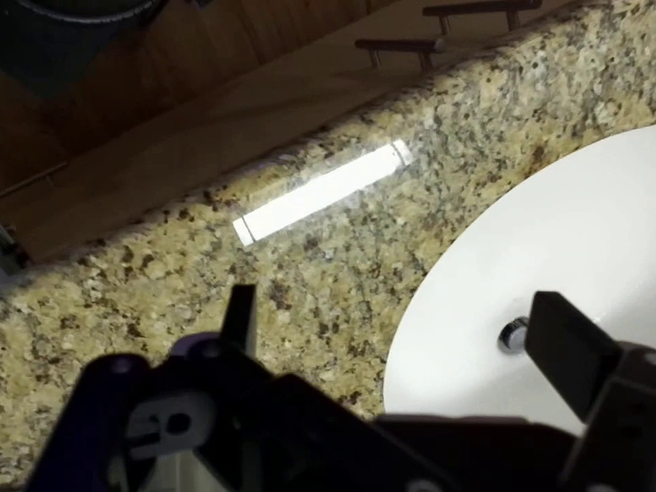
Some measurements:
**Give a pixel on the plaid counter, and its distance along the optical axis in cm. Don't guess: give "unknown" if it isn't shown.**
unknown

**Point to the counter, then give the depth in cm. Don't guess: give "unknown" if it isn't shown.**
(195, 253), 33 cm

